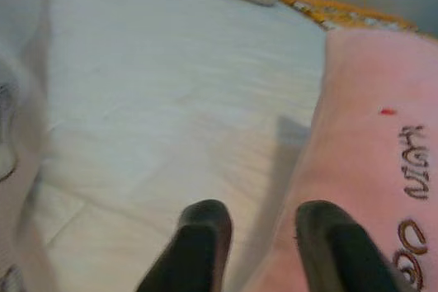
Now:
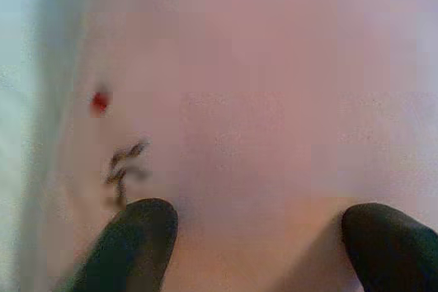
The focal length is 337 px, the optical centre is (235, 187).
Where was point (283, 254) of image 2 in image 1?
out of view
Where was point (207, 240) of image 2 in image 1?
out of view
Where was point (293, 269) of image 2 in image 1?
out of view
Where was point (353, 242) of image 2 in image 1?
on the gripper
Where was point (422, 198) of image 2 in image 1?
out of view
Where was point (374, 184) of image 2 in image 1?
out of view
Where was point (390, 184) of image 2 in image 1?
out of view
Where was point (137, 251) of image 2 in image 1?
on the gripper
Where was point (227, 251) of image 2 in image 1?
out of view
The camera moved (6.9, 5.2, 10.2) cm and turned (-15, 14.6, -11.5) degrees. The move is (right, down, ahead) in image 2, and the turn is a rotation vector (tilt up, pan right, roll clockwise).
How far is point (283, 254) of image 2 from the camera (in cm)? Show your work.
Match in image 1: out of view, so can't triangulate
Depth by eye ~ 10.4 cm
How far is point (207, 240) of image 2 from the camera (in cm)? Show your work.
Match in image 1: out of view, so can't triangulate
Depth by eye ~ 10.5 cm
